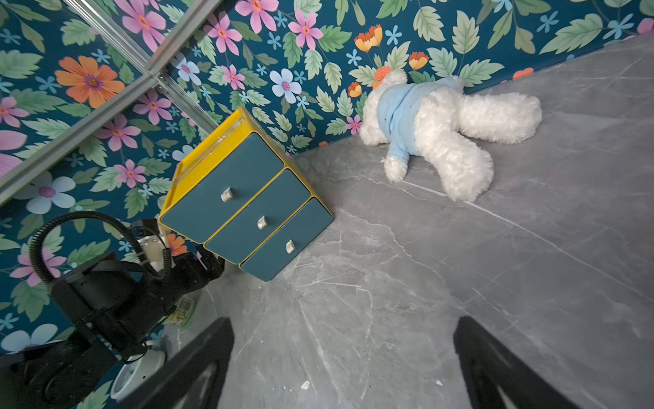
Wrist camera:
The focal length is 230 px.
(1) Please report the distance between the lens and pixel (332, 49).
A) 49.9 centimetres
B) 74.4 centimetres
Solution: A)
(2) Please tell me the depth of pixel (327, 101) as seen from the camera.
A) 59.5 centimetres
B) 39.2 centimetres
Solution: A)
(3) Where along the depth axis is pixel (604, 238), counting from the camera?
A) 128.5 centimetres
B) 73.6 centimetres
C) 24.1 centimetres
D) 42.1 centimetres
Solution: C)
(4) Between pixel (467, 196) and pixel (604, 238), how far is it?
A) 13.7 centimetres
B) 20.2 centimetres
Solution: A)
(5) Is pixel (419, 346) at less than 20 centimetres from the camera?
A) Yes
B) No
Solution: B)
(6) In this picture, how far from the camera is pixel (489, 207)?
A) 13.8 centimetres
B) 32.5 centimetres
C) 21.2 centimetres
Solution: B)
